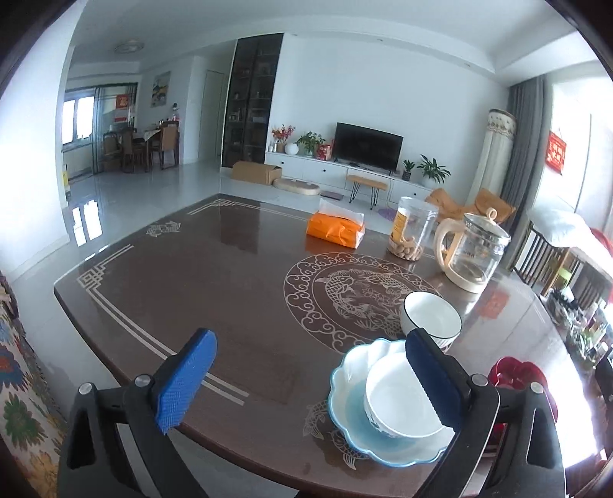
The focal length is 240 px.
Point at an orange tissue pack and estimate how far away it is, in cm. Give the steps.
Position in the image: (335, 223)
Endpoints: (312, 215), (363, 234)
Size in the image = √((363 − 312)² + (234 − 215)²) = 54 px
Actual size ≈ 14.6 cm
Depth = focal length × actual size ÷ size in the image = 240 × 14.6 ÷ 54 = 64.9 cm
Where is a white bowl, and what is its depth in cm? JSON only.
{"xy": [399, 408], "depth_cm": 23.7}
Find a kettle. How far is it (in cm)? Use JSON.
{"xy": [469, 263], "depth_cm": 53.4}
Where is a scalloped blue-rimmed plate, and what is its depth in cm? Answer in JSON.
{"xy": [348, 379], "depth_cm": 25.1}
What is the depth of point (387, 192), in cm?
275.4
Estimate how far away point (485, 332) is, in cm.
39.6
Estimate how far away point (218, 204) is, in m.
0.767
